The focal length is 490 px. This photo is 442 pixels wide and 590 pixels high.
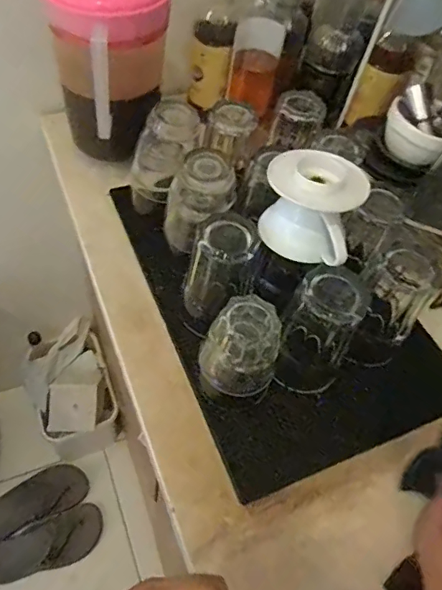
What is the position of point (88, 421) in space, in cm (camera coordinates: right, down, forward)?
(-31.0, 28.9, 114.0)

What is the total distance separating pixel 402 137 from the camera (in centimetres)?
61.0

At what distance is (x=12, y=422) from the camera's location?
4.263 ft

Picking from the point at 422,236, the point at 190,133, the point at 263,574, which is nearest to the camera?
the point at 263,574

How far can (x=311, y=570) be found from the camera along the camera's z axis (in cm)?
46.1

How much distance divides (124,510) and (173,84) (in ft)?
3.38

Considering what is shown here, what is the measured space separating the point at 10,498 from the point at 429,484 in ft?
3.55

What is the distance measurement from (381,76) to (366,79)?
2.1 cm

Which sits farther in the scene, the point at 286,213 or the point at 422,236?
the point at 422,236

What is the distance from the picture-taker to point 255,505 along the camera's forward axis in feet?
1.58

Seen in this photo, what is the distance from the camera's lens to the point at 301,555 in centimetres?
46.6

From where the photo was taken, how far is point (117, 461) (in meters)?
1.32

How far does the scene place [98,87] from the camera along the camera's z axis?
549mm

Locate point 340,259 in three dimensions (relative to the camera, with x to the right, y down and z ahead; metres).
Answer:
(0.114, -0.035, 0.476)

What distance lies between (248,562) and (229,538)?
0.02 metres

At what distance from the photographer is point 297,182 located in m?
0.47

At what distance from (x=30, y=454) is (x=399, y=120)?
116.3 centimetres

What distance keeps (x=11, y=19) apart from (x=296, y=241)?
37.6 cm

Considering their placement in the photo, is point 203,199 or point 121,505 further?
point 121,505

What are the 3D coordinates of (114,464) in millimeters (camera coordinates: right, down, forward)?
(-284, 444, 1312)

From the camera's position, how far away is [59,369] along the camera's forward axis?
47.30 inches

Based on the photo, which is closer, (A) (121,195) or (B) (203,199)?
(B) (203,199)

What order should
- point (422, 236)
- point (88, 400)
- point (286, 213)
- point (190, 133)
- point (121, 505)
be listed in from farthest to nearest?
point (121, 505)
point (88, 400)
point (422, 236)
point (190, 133)
point (286, 213)
